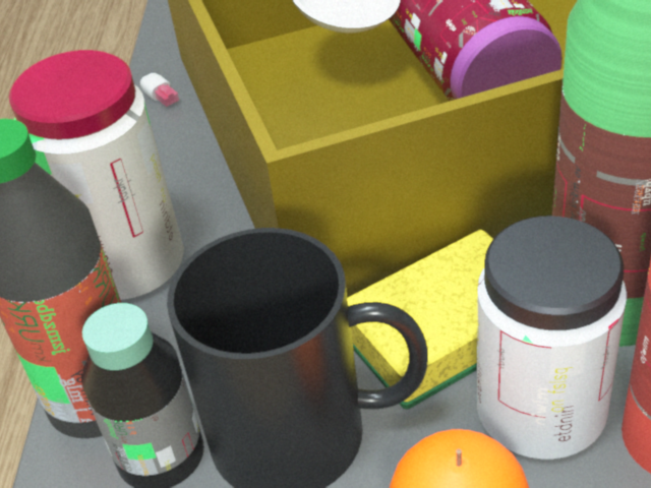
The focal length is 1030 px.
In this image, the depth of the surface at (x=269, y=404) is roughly 471 millimeters.
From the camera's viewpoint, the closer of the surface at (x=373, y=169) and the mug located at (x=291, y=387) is the mug located at (x=291, y=387).
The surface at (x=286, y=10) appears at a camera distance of 819 millimeters.
